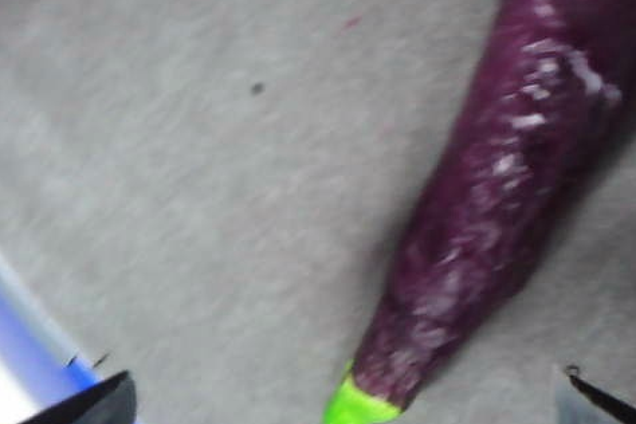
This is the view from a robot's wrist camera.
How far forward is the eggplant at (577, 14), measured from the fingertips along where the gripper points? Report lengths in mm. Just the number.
22
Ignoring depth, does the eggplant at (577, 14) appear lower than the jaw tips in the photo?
no
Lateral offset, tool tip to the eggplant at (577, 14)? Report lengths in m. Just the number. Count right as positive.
+0.047
